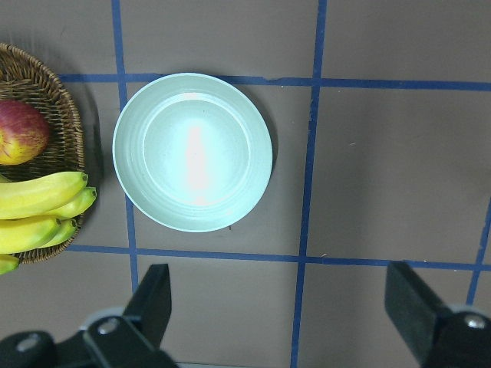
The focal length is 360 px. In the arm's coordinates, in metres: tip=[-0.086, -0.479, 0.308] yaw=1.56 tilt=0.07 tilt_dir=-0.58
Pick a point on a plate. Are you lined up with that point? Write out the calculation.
Plate: pixel (193, 152)
Where the gripper would land: (274, 150)
Offset right in the picture ≈ -0.103 m
Offset up in the picture ≈ -0.002 m
Picture right, in the arm's axes = (cos(yaw), sin(yaw)) = (cos(1.56), sin(1.56)) = (0.011, 1.000)
Picture up, in the arm's axes = (-sin(yaw), cos(yaw)) = (-1.000, 0.011)
Move = offset right × picture right + offset up × picture up = -0.103 × (0.011, 1.000) + (-0.002) × (-1.000, 0.011) = (0.001, -0.103) m
Goal = tip + move = (-0.086, -0.479) + (0.001, -0.103) = (-0.085, -0.582) m
Length of the move = √(0.001² + (-0.103)²) = 0.103 m
Lined up (within 0.02 m)? 0.103 ≥ 0.02, so no
